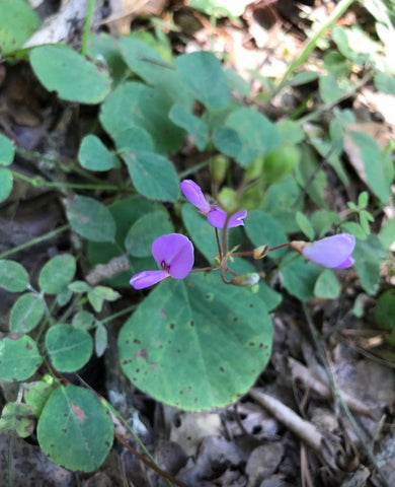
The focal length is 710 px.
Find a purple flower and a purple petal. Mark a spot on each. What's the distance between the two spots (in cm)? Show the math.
Purple flower: pixel (210, 209), depth ≈ 18.7 cm
Purple petal: pixel (331, 251), depth ≈ 17.6 cm
Gap in the image plane ≈ 3.2 cm
Depth gap = 18.7 − 17.6 = 1.1 cm
Total distance = √(gap in the image plane² + depth gap²) = √(3.2² + 1.1²) = 3.4 cm
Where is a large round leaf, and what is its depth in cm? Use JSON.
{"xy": [195, 343], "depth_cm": 23.2}
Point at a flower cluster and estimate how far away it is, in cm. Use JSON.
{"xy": [218, 218], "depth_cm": 18.3}
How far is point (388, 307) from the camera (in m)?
0.272
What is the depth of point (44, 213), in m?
0.262
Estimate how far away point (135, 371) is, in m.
0.224
